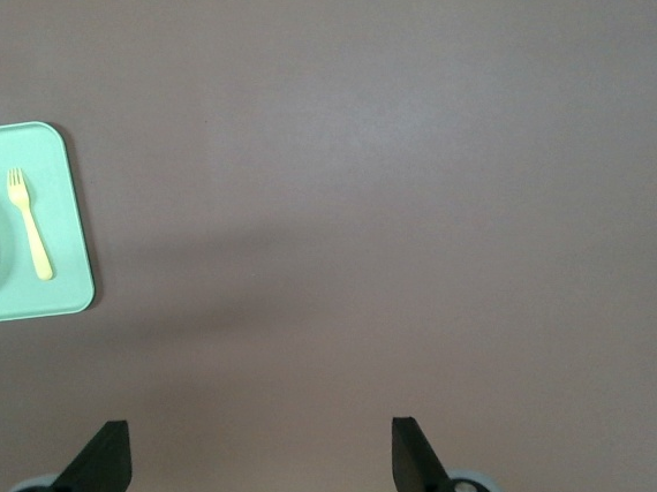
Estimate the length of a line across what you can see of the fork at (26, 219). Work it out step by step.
Actual span ≈ 15.6 cm
Edges: (11, 170), (44, 279)
Apparent span = √((44 − 11)² + (279 − 170)²) = 114 px
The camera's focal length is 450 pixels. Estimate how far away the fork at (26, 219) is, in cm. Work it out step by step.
Depth = focal length × actual span / apparent span = 450 × 15.6 / 114 = 61.6 cm
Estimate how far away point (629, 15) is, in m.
0.550
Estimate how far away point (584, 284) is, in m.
0.621
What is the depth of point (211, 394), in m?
0.670
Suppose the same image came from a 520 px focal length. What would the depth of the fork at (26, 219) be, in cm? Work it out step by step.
Depth = focal length × actual span / apparent span = 520 × 15.6 / 114 = 71.2 cm
